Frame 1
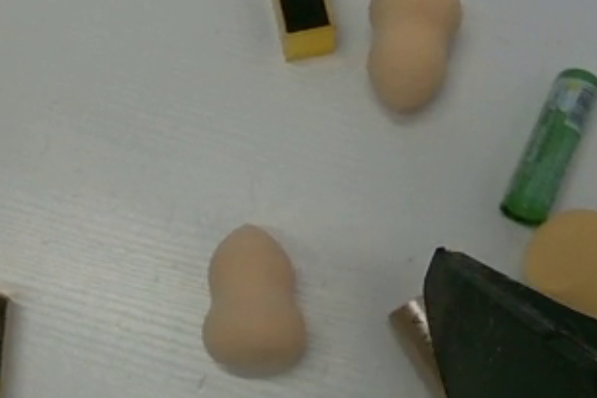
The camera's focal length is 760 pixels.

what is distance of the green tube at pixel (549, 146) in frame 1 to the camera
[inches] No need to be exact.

about 12 inches

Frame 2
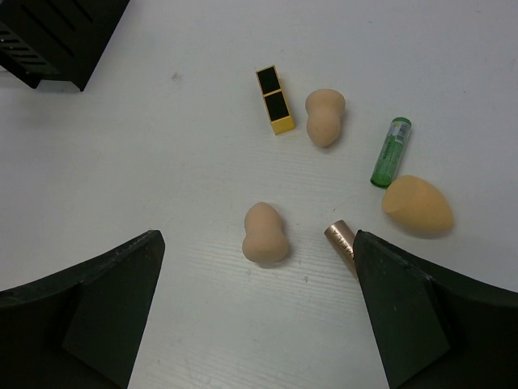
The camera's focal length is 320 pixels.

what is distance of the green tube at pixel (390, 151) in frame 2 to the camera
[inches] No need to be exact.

about 11 inches

